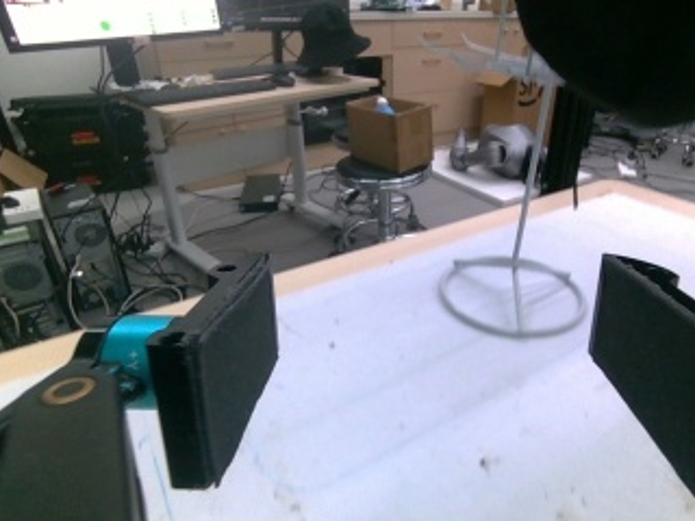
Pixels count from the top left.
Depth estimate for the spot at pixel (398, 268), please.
~19.7 inches.
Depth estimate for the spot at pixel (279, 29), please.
~70.6 inches.
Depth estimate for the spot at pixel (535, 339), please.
~15.0 inches.
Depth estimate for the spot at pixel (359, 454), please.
~11.6 inches.
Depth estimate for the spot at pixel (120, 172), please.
~100.9 inches.
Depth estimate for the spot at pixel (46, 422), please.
~2.3 inches.
